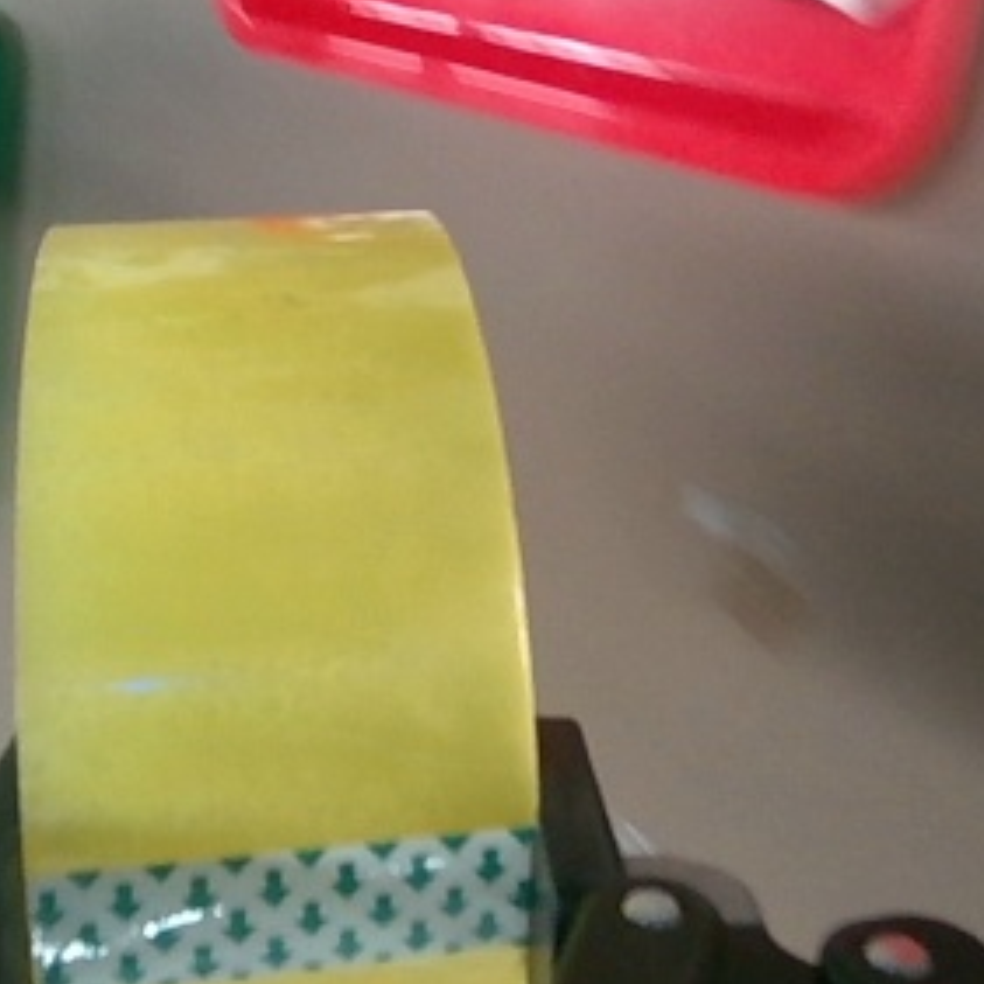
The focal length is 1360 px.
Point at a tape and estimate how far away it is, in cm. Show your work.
Pixel: (278, 789)
Opposite edges: (18, 677), (525, 654)
Apparent size = √((525 - 18)² + (677 - 654)²) = 508 px
Real size ≈ 4.8 cm
Distance from the camera = focal length × real size / apparent size = 1360 × 4.8 / 508 = 12.9 cm
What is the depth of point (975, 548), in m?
0.381
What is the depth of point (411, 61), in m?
0.510
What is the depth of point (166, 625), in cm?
12.6
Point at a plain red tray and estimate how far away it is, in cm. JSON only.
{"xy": [614, 26], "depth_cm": 45.6}
